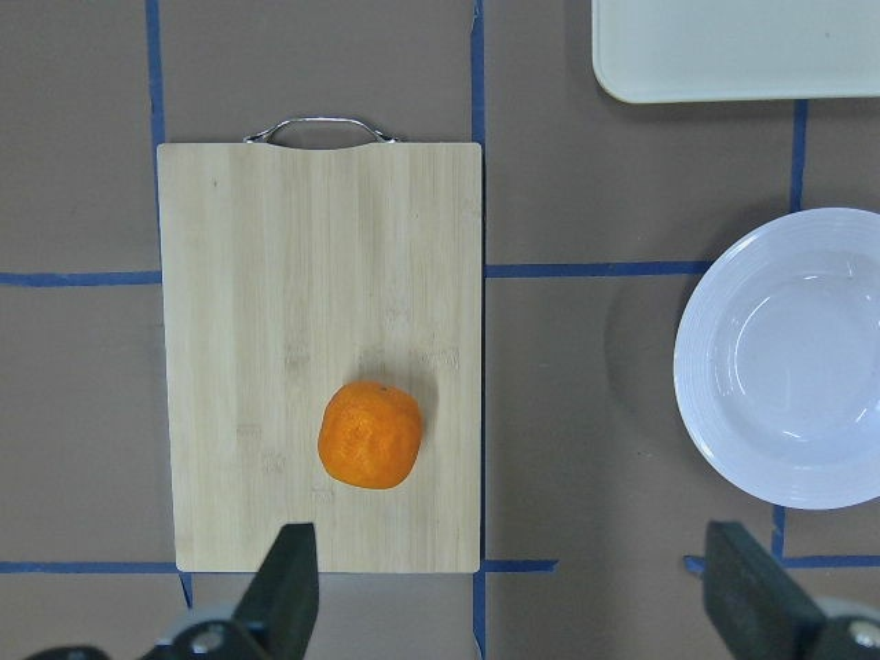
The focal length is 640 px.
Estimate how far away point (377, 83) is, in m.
0.47
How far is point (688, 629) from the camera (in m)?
0.52
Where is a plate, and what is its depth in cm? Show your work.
Pixel: (777, 343)
Edges: (776, 220), (776, 503)
Apparent size = 503 − 220 = 283 px
Real size ≈ 21.1 cm
Depth = focal length × real size / apparent size = 640 × 21.1 / 283 = 47.7 cm
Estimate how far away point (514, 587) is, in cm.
51.9
